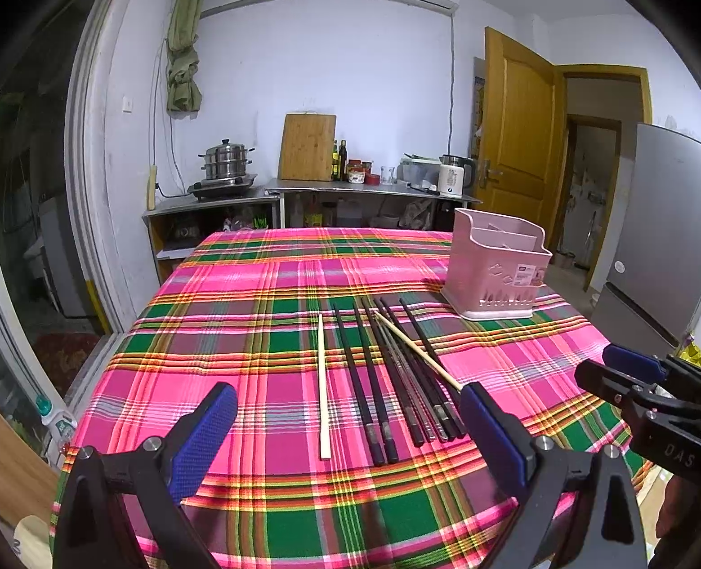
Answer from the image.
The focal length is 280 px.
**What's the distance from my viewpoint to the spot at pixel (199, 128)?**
approx. 1.374 m

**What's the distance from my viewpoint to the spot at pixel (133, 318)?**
approx. 1.088 m

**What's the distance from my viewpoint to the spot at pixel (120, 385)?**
approx. 0.207 m

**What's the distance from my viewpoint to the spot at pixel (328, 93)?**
approx. 1.448 m

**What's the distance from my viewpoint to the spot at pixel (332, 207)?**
approx. 1.669 m

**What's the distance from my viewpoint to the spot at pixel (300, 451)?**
approx. 0.187 m

